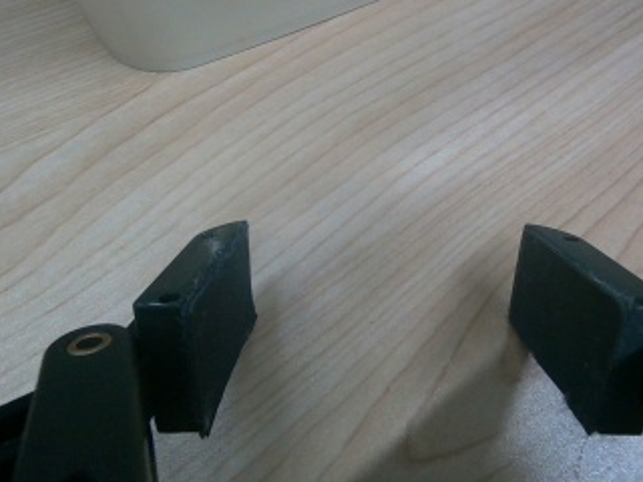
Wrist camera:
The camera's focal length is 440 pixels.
the point at (242, 398) depth value = 98 millimeters
the point at (228, 45) depth from viewpoint = 146 millimeters
the point at (382, 382) vs the point at (205, 101) nearer camera = the point at (382, 382)
the point at (5, 147) camera depth = 134 millimeters
